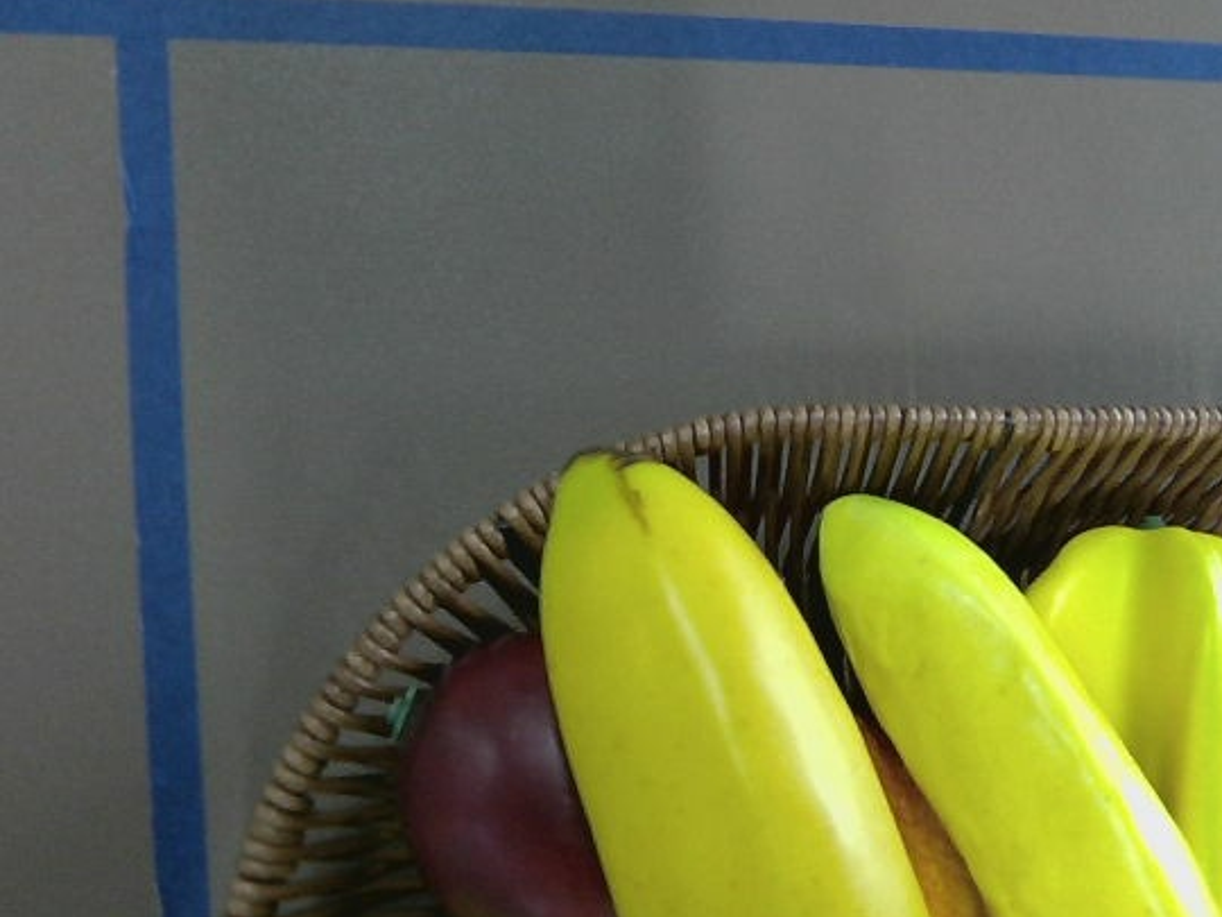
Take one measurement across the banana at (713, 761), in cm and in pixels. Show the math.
Actual size: about 3.9 cm
Edges: (585, 807), (850, 713)
Size in the image = sqrt((850 - 585)^2 + (807 - 713)^2) = 281 px
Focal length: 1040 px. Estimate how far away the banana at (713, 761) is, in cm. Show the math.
Distance = focal length * actual size / size in the image = 1040 * 3.9 / 281 = 14.4 cm
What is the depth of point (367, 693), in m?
0.188
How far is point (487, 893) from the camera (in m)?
0.175
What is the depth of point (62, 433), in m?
0.214
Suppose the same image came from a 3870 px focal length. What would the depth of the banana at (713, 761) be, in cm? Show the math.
Distance = focal length * actual size / size in the image = 3870 * 3.9 / 281 = 53.7 cm
